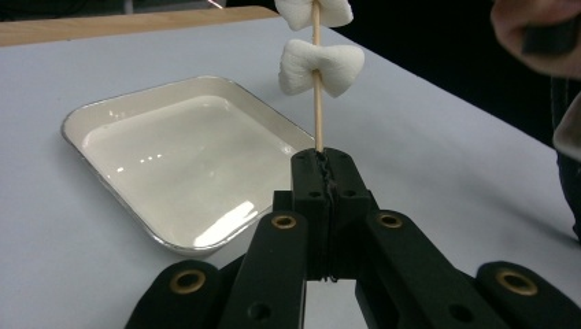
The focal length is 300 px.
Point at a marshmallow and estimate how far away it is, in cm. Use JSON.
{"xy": [337, 61], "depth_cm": 15.5}
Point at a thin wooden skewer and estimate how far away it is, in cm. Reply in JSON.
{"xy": [317, 82], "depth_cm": 16.5}
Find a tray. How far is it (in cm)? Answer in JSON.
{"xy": [187, 147], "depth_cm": 23.5}
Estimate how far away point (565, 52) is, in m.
0.173
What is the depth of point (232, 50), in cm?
38.2
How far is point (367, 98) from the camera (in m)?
0.385
